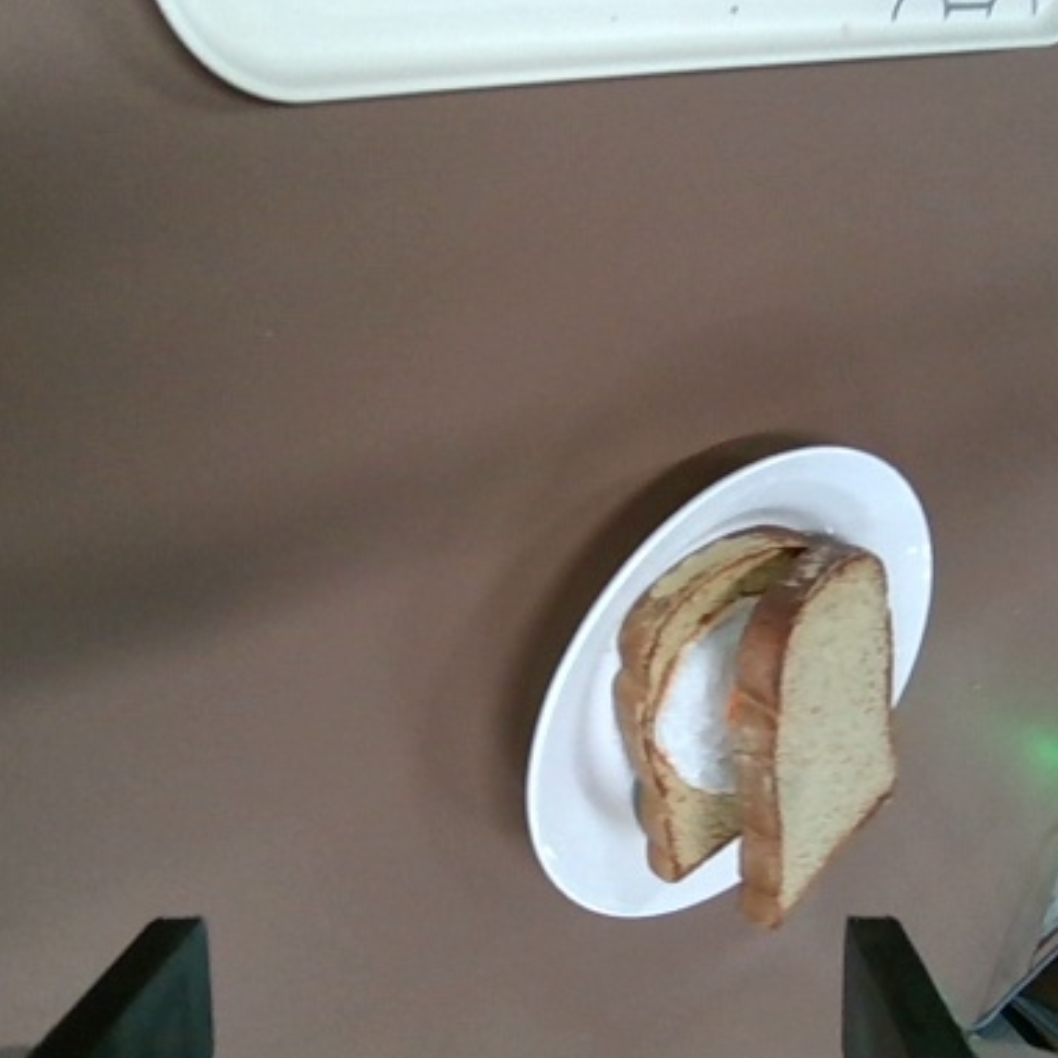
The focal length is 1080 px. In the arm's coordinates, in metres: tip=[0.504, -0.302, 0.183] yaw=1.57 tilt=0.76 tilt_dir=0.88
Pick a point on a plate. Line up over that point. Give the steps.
Plate: at (590, 803)
Spot straight below the gripper: (157, 483)
Error right in the image ≈ 0.130 m
Error up in the image ≈ -0.187 m
Image right, in the arm's axes = (cos(yaw), sin(yaw)) = (cos(1.57), sin(1.57)) = (0.001, 1.000)
Image up, in the arm's axes = (-sin(yaw), cos(yaw)) = (-1.000, 0.001)
Move = error right × image right + error up × image up = 0.130 × (0.001, 1.000) + (-0.187) × (-1.000, 0.001) = (0.187, 0.130) m
Goal = tip + move = (0.504, -0.302) + (0.187, 0.130) = (0.691, -0.172) m
Length of the move = √(0.187² + 0.130²) = 0.228 m
Lined up before the move (within 0.02 m)? 0.228 ≥ 0.02, so no
